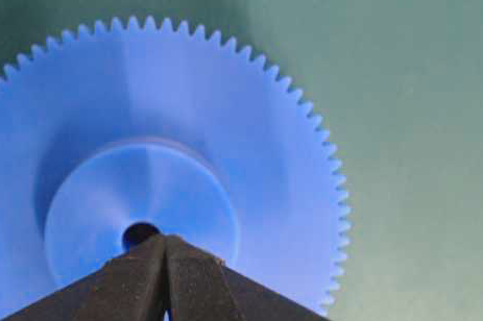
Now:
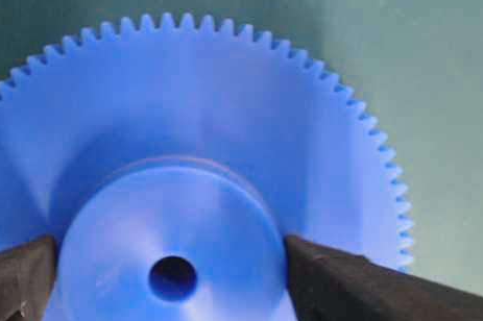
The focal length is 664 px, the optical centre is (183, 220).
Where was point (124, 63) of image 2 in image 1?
[81, 59]
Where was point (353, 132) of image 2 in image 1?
[279, 98]
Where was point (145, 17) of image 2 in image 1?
[98, 23]
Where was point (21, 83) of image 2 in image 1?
[0, 88]
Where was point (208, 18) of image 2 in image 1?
[149, 18]
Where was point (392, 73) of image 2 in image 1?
[314, 48]
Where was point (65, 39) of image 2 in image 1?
[33, 47]
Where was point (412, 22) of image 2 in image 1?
[324, 3]
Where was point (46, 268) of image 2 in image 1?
moved
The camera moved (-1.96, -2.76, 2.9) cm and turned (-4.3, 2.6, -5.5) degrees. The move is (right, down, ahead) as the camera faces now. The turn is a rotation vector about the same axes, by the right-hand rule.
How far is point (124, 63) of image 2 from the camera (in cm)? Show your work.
Match in image 1: (81, 59)
Lens distortion: small
With the camera's turn undone = (81, 59) rotated by (4.3, -2.6, 5.5) degrees = (66, -7)
Parallax in y = -7 - 63 = -70 px
Pixels from centre = -7 - 220 = -227 px
Depth = (focal length · move down - pixels from centre · move ahead) / parallax = (664 · (-2.76) - (-227) · 2.9) / (-70) = (-1832.64 - (-658.3)) / (-70) = -1174.34 / (-70) = 16.8 cm
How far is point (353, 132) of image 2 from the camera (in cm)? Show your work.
Match in image 1: (279, 98)
Lens distortion: small
With the camera's turn undone = (279, 98) rotated by (4.3, -2.6, 5.5) degrees = (264, 55)
Parallax in x = 264 - 353 = -89 px
Pixels from centre = 264 - 183 = 81 px
Depth = (focal length · move right - pixels from centre · move ahead) / parallax = (664 · (-1.96) - 81 · 2.9) / (-89) = (-1301.44 - 234.9) / (-89) = -1536.34 / (-89) = 17.3 cm
